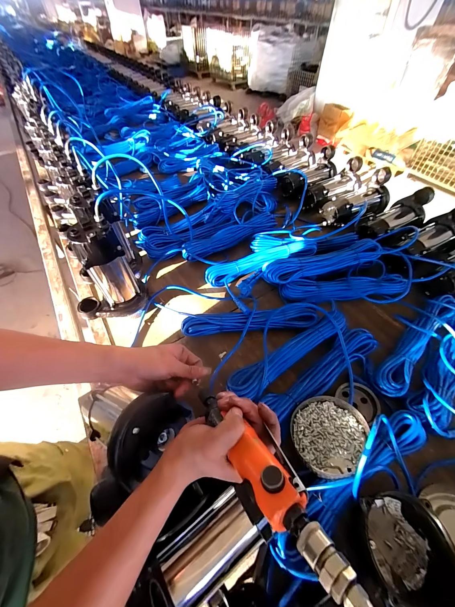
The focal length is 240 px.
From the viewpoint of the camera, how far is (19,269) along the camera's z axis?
2031mm

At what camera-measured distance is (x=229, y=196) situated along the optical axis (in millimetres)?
926

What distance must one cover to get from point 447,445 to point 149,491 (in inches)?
23.25

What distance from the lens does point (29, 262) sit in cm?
207.4

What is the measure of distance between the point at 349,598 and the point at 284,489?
65 mm

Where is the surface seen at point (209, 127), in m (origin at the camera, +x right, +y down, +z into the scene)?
(-0.107, -1.058, 1.457)

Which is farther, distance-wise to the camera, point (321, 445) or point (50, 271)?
point (50, 271)

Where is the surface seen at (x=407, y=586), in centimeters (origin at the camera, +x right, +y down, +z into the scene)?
(26.2, 41.3, 35.3)

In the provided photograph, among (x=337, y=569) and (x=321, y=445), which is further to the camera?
(x=321, y=445)

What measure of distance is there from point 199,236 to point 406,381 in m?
0.707

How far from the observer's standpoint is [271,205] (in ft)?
3.244

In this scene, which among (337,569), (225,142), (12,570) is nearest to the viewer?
(337,569)

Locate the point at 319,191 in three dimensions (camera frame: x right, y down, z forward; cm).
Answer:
(36.2, -43.9, 94.8)

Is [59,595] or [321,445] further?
[321,445]

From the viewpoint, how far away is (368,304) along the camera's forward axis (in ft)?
2.324

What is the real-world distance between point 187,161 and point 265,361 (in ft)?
3.626

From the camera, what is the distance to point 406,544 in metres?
0.387

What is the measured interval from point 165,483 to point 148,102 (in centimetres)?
221.6

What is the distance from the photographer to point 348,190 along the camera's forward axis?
0.985 metres

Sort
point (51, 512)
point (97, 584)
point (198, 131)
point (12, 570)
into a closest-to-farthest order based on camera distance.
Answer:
point (97, 584)
point (12, 570)
point (51, 512)
point (198, 131)

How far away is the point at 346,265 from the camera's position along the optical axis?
720 mm

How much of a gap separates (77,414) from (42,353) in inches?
52.58

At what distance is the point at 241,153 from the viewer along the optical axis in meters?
1.222
